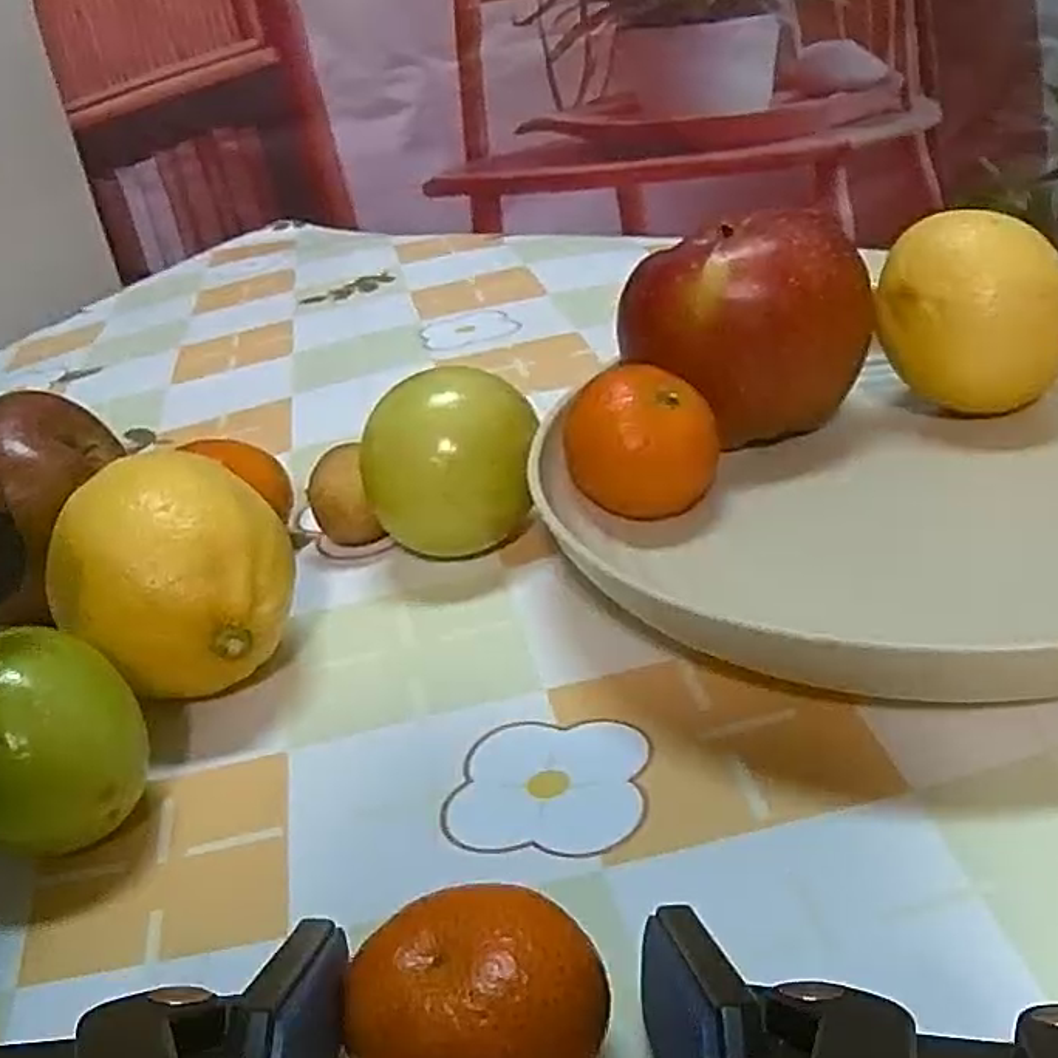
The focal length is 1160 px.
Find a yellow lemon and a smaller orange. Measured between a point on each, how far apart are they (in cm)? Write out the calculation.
Yellow lemon: at (166, 565), depth ~ 22.9 cm
Smaller orange: at (639, 440), depth ~ 26.0 cm
Gap in the image plane ~ 10.5 cm
Depth gap = 26.0 - 22.9 = 3.1 cm
Total distance = sqrt(gap in the image plane**2 + depth gap**2) = sqrt(10.5**2 + 3.1**2) = 10.9 cm
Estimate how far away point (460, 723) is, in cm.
23.4
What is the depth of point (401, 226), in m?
0.91
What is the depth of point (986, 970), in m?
0.16
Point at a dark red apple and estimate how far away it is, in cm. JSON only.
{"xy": [28, 446], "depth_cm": 28.1}
